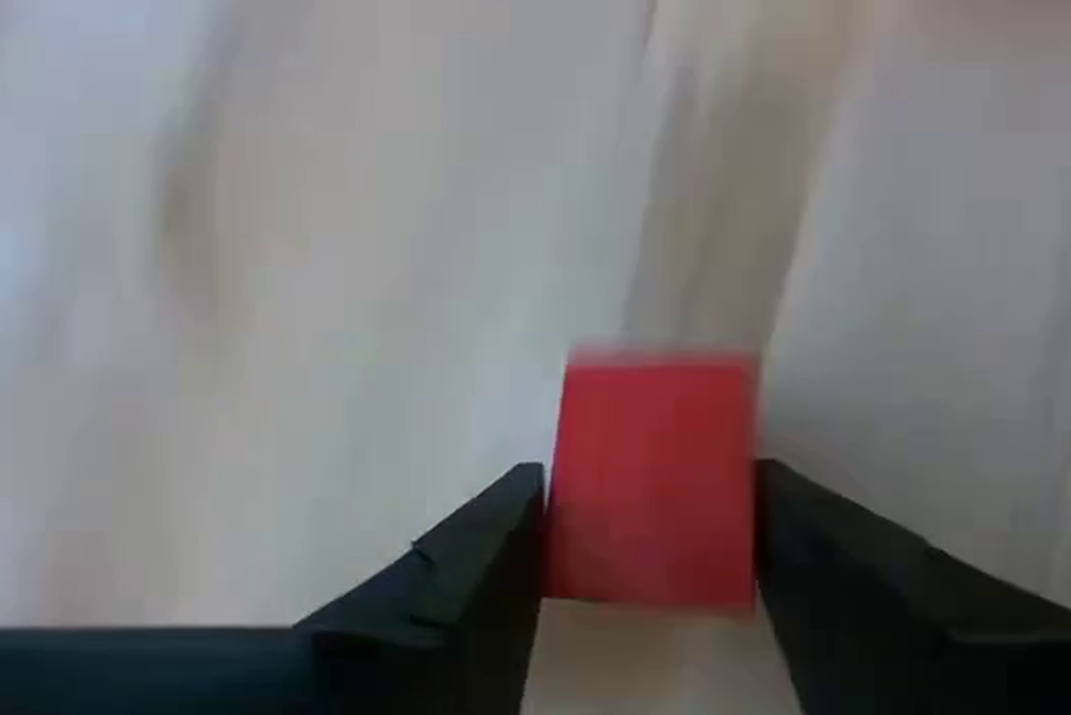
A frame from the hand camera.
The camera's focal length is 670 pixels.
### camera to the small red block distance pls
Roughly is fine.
About 4 inches.

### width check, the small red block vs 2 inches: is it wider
No.

